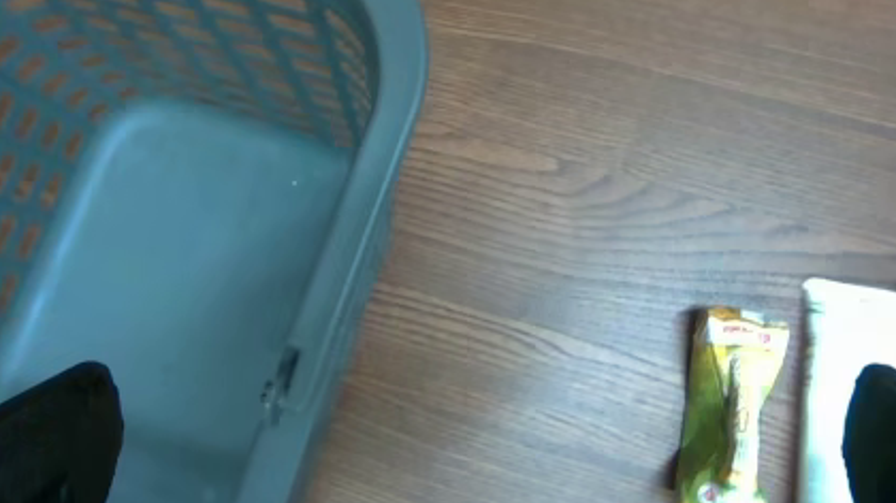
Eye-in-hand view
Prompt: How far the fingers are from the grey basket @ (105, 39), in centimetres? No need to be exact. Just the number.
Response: 41

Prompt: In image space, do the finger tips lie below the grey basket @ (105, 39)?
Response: yes

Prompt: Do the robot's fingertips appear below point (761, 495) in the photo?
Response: no

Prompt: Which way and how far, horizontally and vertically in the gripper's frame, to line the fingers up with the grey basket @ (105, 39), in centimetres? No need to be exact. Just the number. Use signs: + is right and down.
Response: [-22, 5]

